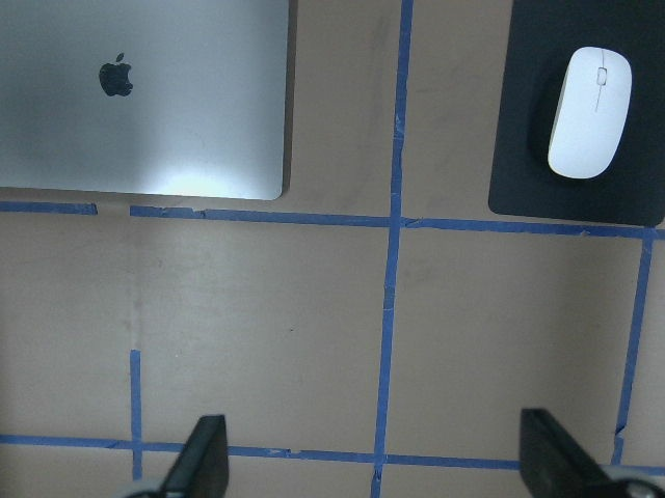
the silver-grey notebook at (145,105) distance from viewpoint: 43.5 centimeters
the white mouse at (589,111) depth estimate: 41.2 centimeters
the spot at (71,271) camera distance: 46.8 centimeters
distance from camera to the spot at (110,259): 46.5 centimeters
